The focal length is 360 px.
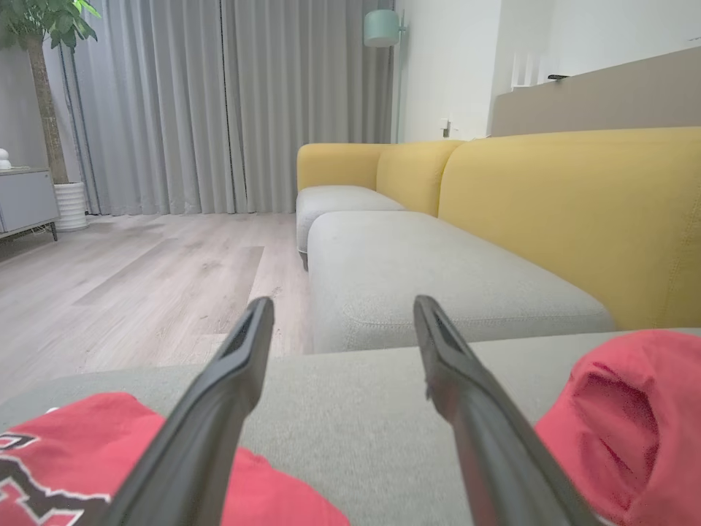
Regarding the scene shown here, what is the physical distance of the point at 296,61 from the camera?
3311mm

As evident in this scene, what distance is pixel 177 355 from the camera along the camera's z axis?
108.2 cm

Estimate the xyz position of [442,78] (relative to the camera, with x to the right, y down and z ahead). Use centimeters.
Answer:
(59.3, -118.6, 234.7)

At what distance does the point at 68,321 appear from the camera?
4.218 ft

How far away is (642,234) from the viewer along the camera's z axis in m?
0.692

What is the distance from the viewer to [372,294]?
69.0 centimetres

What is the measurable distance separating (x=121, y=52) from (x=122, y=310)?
9.270 feet

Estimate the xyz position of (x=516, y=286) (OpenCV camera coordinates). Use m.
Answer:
(0.338, 0.049, 0.731)

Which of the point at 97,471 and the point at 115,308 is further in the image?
the point at 115,308

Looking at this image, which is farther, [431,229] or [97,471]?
[431,229]

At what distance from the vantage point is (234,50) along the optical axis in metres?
3.200

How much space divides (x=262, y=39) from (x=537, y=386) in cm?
368.7

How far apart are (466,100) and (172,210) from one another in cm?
280.9

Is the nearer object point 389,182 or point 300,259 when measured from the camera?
point 300,259

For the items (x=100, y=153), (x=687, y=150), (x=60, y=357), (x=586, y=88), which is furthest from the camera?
(x=100, y=153)

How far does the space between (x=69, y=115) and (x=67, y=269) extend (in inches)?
82.30

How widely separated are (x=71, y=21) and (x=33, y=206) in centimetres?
126.2

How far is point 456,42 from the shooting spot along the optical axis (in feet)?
7.069

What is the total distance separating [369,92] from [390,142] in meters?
0.507

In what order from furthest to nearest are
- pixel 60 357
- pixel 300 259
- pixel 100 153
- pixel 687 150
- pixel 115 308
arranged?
pixel 100 153
pixel 300 259
pixel 115 308
pixel 60 357
pixel 687 150

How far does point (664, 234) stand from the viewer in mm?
654

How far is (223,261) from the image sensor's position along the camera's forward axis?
2020 mm

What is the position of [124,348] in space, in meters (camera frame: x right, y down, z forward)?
(-0.740, 0.279, 1.129)
